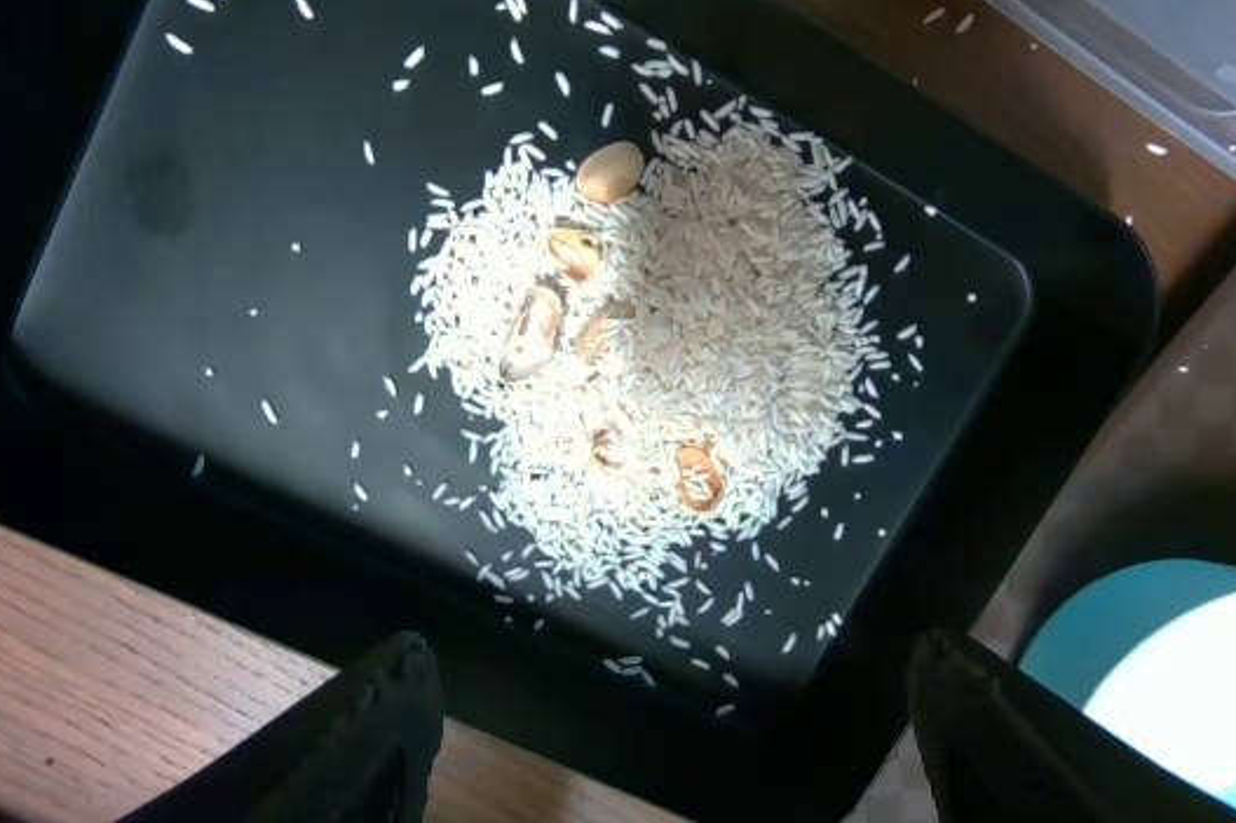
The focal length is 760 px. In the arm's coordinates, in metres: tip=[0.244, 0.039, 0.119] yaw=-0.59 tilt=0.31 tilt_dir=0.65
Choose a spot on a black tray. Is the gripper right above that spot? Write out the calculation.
Black tray: at (50, 463)
Going straight down, the gripper lands at: (622, 448)
Gap right in the picture ≈ -0.151 m
Gap up in the picture ≈ -0.001 m
Picture right, in the arm's axes = (cos(yaw), sin(yaw)) = (cos(-0.59), sin(-0.59)) = (0.831, -0.556)
Picture up, in the arm's axes = (-sin(yaw), cos(yaw)) = (0.556, 0.831)
Move = gap right × picture right + gap up × picture up = -0.151 × (0.831, -0.556) + (-0.001) × (0.556, 0.831) = (-0.126, 0.083) m
New position = tip + move = (0.244, 0.039) + (-0.126, 0.083) = (0.118, 0.122) m
Length of the move = √((-0.126)² + 0.083²) = 0.151 m
Lined up (within 0.02 m)? 0.151 ≥ 0.02, so no
